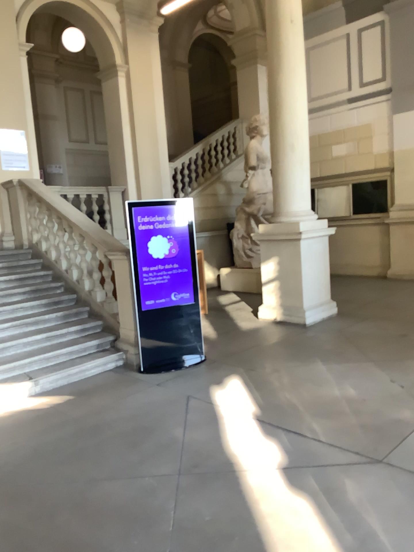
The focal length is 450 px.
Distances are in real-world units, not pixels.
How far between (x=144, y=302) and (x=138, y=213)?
3.13 feet

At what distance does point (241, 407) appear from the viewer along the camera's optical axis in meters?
3.68

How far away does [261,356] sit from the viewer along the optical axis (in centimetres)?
495

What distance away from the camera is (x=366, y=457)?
2.82 metres

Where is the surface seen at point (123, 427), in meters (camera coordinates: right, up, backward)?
(-0.64, -1.21, -3.48)

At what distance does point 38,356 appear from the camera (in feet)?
15.9

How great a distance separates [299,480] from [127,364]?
2724 millimetres

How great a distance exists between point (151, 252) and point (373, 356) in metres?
2.58

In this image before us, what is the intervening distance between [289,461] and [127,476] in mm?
1012

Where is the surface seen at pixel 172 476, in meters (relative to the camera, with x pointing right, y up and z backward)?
(-0.21, -1.26, -2.76)

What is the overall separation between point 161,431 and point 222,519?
3.67 feet

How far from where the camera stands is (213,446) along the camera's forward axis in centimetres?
308

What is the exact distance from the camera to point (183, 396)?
157 inches

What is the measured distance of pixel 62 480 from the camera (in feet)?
9.17

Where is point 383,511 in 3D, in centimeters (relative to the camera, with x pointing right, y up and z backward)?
(91, -124, -231)

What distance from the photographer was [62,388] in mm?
4391

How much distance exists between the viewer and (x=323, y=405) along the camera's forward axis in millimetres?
3609

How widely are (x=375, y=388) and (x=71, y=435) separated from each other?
99.8 inches
